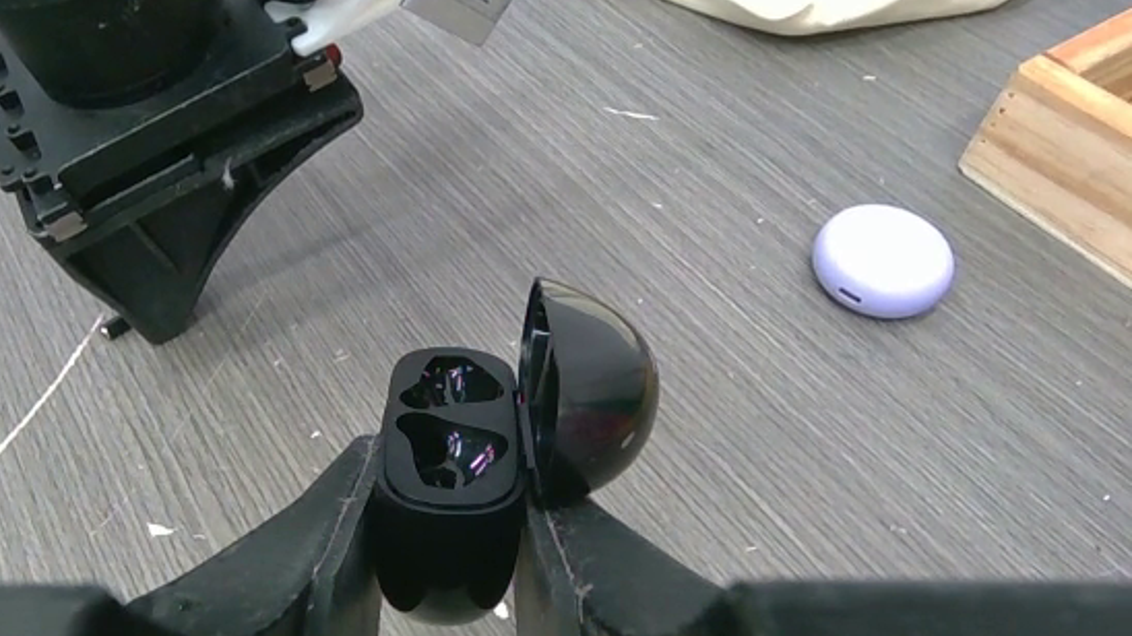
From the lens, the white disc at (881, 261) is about 11.5 inches away.
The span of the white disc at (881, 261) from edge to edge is 1.9 inches.
